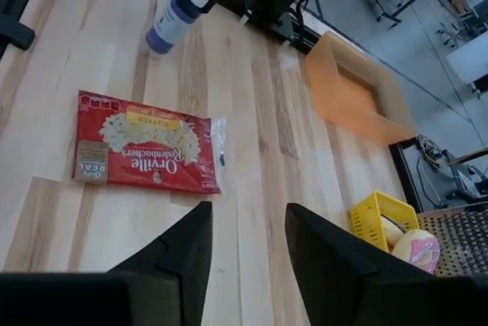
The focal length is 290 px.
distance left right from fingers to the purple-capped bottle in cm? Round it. 9 left
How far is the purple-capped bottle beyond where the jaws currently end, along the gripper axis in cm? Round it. 31
